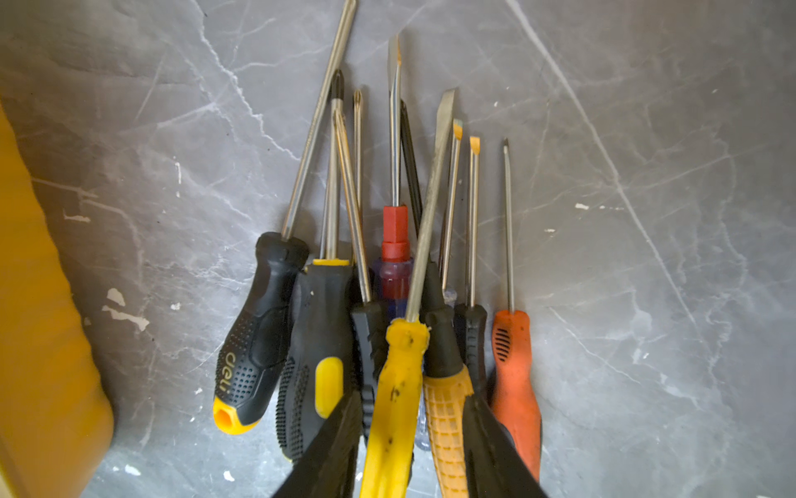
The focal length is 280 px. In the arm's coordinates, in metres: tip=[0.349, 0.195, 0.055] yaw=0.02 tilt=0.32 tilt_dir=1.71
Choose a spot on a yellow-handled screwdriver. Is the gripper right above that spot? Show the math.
Yellow-handled screwdriver: pixel (398, 379)
Going straight down, the gripper lands at: (404, 409)
Error right in the picture ≈ -0.002 m
Error up in the picture ≈ 0.010 m
Picture right, in the arm's axes = (cos(yaw), sin(yaw)) = (cos(0.02), sin(0.02)) = (1.000, 0.020)
Picture up, in the arm's axes = (-sin(yaw), cos(yaw)) = (-0.020, 1.000)
Move = error right · picture right + error up · picture up = -0.002 · (1.000, 0.020) + 0.010 · (-0.020, 1.000) = (-0.002, 0.010) m
New position = tip + move = (0.349, 0.195) + (-0.002, 0.010) = (0.347, 0.205) m
Distance to move = √((-0.002)² + 0.010²) = 0.010 m
Lined up (within 0.02 m)? 0.010 < 0.02, so yes
